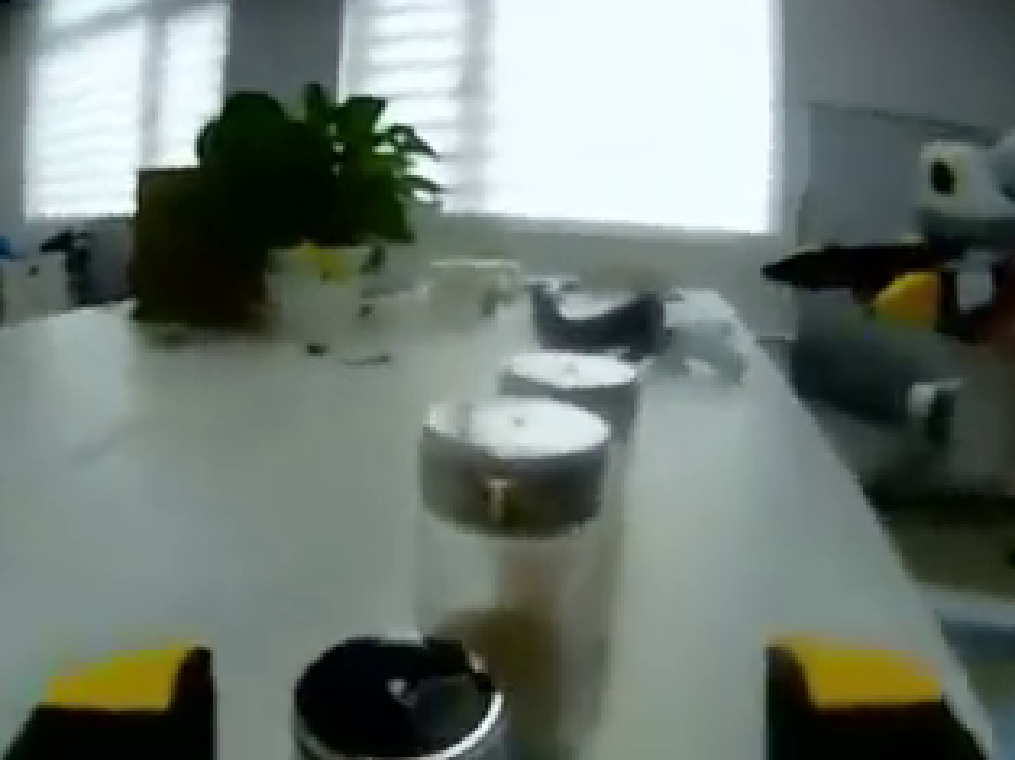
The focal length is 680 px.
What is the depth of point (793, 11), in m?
2.096
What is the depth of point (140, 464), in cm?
44.4
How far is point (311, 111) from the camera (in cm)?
97.4
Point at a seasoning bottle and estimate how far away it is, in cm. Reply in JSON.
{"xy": [509, 464], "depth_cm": 17.2}
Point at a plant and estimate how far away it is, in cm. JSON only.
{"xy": [321, 173], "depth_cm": 92.6}
